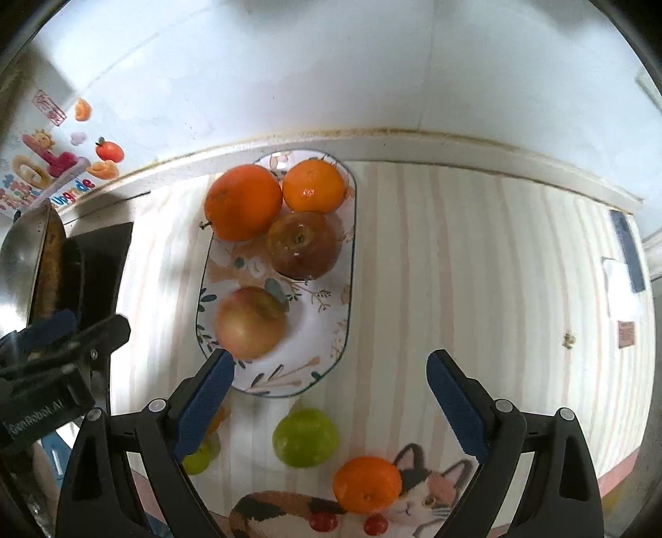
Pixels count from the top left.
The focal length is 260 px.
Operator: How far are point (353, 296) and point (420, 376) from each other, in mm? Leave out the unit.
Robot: 106
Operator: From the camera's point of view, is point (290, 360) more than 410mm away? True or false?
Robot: False
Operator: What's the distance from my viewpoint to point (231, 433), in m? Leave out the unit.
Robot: 0.232
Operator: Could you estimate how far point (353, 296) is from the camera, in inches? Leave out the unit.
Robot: 10.1
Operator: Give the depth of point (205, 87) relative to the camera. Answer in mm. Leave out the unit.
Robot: 190
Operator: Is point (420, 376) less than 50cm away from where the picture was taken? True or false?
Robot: True
